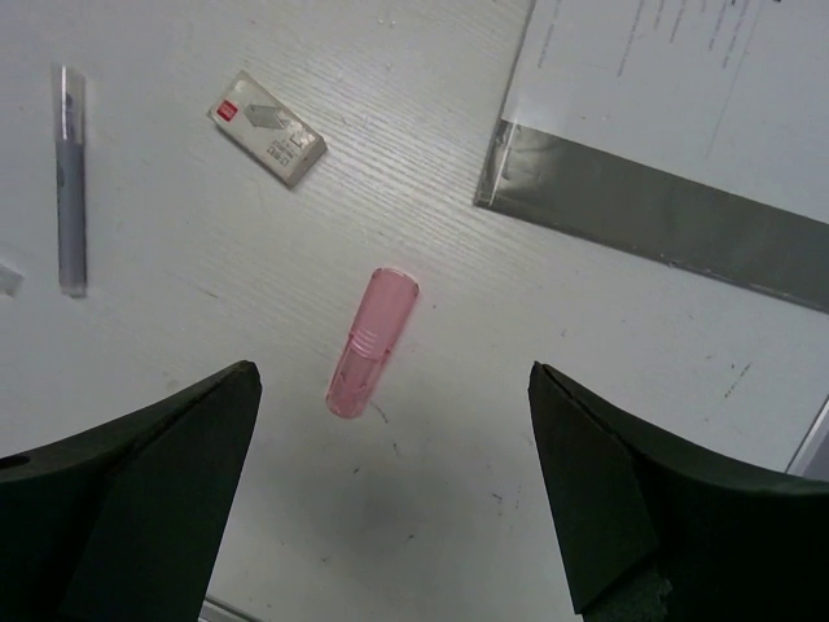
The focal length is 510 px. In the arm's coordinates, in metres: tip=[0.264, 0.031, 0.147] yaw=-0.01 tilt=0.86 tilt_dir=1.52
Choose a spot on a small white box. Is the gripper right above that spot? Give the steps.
Small white box: at (249, 113)
Spot straight below the gripper: (392, 341)
Offset right in the picture ≈ -0.075 m
Offset up in the picture ≈ 0.118 m
Picture right, in the arm's axes = (cos(yaw), sin(yaw)) = (cos(-0.01), sin(-0.01)) = (1.000, -0.010)
Picture up, in the arm's axes = (-sin(yaw), cos(yaw)) = (0.010, 1.000)
Move = offset right × picture right + offset up × picture up = -0.075 × (1.000, -0.010) + 0.118 × (0.010, 1.000) = (-0.074, 0.119) m
New position = tip + move = (0.264, 0.031) + (-0.074, 0.119) = (0.190, 0.150) m
Distance to move = √((-0.074)² + 0.119²) = 0.140 m
Lined up (within 0.02 m)? 0.140 ≥ 0.02, so no
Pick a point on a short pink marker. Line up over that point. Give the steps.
Short pink marker: at (390, 297)
Spot straight below the gripper: (392, 341)
Offset right in the picture ≈ -0.001 m
Offset up in the picture ≈ 0.024 m
Picture right, in the arm's axes = (cos(yaw), sin(yaw)) = (cos(-0.01), sin(-0.01)) = (1.000, -0.010)
Picture up, in the arm's axes = (-sin(yaw), cos(yaw)) = (0.010, 1.000)
Move = offset right × picture right + offset up × picture up = -0.001 × (1.000, -0.010) + 0.024 × (0.010, 1.000) = (-0.001, 0.024) m
New position = tip + move = (0.264, 0.031) + (-0.001, 0.024) = (0.263, 0.055) m
Distance to move = √((-0.001)² + 0.024²) = 0.024 m
Lined up before moving (within 0.02 m)? 0.024 ≥ 0.02, so no
